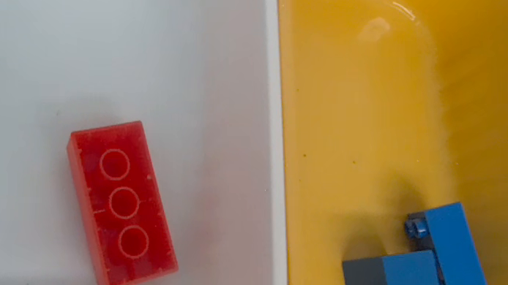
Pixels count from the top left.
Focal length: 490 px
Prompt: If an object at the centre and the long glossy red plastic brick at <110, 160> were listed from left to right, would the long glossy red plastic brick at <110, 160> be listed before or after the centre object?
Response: before

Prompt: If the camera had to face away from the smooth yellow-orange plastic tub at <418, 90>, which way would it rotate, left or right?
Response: left

